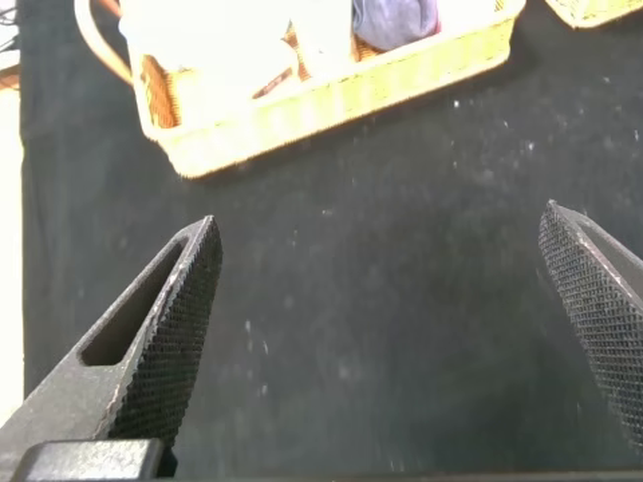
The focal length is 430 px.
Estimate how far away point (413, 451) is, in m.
0.327
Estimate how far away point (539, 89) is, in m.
0.460
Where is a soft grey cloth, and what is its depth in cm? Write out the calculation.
Position in the image: (394, 22)
Edges: (354, 24), (436, 24)
Size in pixels = 436 - 354 = 82 px
Real size ~ 8.4 cm
Distance from the camera = focal length * real size / size in pixels = 430 * 8.4 / 82 = 44.0 cm
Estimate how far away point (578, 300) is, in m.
0.105
